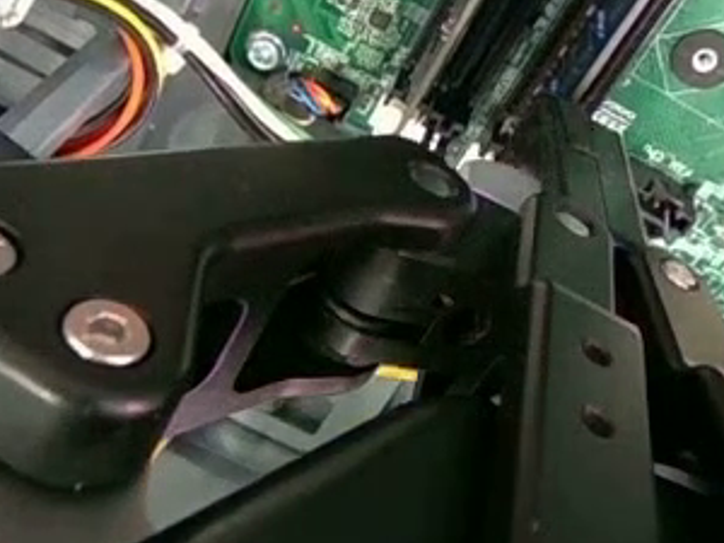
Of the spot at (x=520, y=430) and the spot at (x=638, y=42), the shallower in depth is the spot at (x=520, y=430).
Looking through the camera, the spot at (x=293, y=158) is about 11.0cm away.
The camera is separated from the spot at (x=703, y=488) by 9.3cm.
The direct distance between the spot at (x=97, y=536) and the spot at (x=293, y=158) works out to 4.9cm.
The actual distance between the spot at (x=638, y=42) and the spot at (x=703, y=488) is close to 10.0cm.
